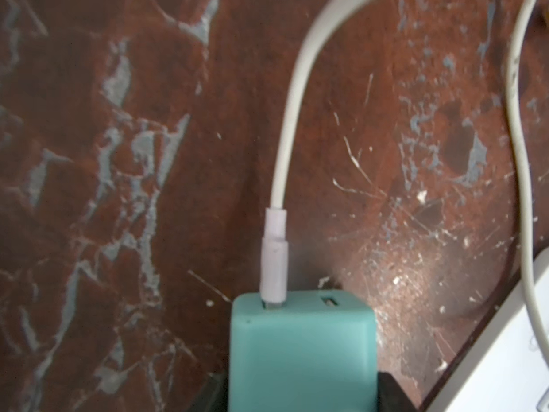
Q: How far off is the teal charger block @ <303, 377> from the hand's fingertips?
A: 2.3 cm.
